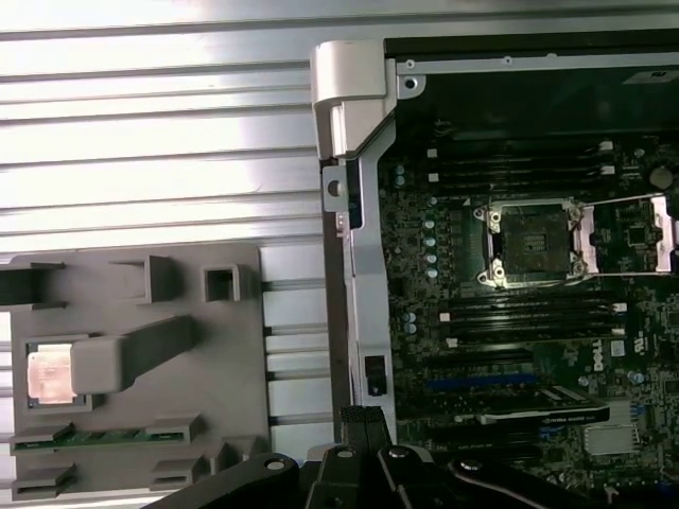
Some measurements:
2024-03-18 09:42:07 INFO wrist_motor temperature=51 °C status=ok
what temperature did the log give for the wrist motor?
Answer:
51 °c
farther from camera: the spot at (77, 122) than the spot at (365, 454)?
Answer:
yes
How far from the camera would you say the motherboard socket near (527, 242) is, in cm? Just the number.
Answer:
36
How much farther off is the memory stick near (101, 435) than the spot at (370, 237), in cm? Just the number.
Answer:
13
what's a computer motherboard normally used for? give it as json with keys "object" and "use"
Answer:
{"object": "motherboard", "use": "connecting a computer's processor, memory and other parts so they can work together"}
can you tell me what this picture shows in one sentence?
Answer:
a robot gripper hovers over a ridged metal surface, with an open dell computer on the right and a grey holder with computer parts in it on the left.
